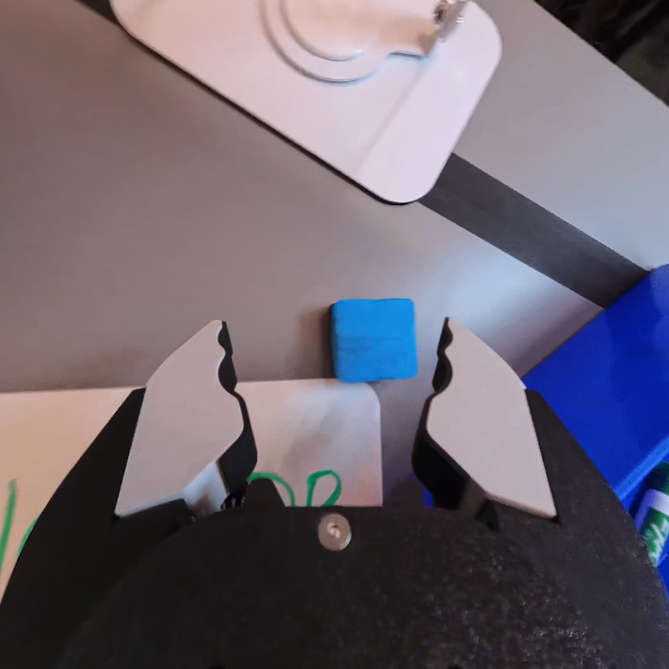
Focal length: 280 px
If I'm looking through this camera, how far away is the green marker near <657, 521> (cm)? 19.8 centimetres
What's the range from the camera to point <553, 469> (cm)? 6.3 centimetres
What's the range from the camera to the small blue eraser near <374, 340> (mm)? 168 millimetres
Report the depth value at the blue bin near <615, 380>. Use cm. 14.9 centimetres
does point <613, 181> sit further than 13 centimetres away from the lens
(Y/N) Y
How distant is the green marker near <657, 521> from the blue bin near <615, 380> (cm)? 14.2 centimetres
